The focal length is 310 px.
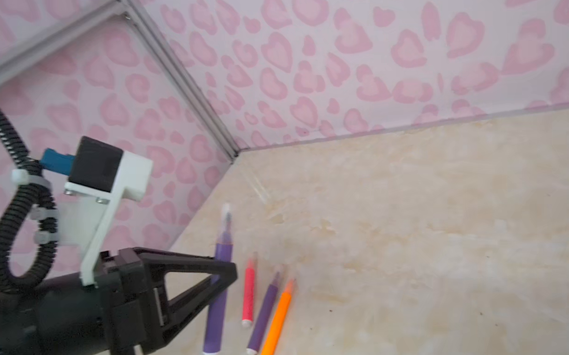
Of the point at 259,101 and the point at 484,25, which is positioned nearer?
the point at 484,25

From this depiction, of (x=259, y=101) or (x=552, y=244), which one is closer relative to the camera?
(x=552, y=244)

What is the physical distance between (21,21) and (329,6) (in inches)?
21.49

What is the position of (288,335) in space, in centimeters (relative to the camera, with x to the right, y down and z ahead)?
(0.7, 20.1, 40.5)

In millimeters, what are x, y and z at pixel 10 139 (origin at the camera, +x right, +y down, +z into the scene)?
(-167, -20, 223)

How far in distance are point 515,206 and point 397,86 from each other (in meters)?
0.310

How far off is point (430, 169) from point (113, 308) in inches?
17.92

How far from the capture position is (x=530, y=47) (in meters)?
0.447

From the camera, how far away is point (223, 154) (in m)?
0.956

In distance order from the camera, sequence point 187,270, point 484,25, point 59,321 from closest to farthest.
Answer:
point 59,321 < point 187,270 < point 484,25

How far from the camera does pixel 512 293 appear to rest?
0.295 m

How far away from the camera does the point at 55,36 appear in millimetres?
663

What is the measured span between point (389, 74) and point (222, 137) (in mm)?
506

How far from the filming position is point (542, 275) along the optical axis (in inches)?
11.49

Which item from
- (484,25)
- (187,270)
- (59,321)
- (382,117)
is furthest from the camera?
(382,117)

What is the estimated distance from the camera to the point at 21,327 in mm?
202

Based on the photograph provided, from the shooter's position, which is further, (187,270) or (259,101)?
(259,101)

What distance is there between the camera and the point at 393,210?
465 mm

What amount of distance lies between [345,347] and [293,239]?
213 millimetres

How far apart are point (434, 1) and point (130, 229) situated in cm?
73.4

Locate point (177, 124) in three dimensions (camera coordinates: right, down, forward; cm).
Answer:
(-26.3, -12.0, 85.8)

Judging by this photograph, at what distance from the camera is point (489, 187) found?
404 millimetres

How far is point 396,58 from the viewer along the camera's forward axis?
562 millimetres
